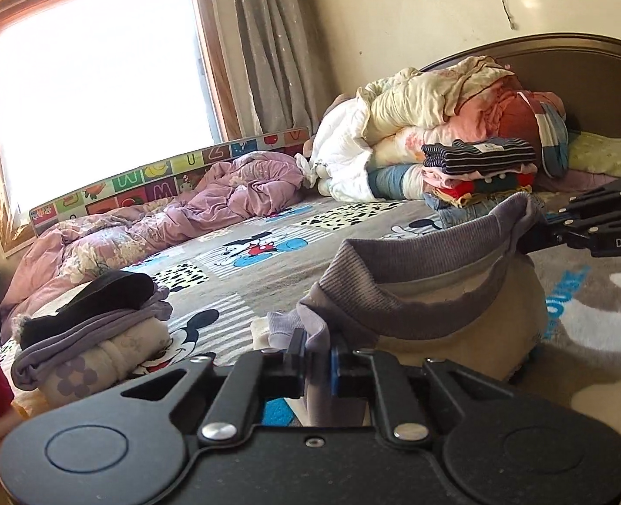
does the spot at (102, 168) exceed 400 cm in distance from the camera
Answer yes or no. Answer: no
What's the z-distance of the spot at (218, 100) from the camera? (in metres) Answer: 1.751 m
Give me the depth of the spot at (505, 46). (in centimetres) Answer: 97.1 cm
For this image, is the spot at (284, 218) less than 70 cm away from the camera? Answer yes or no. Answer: no
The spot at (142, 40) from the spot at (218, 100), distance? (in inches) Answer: 26.7 in
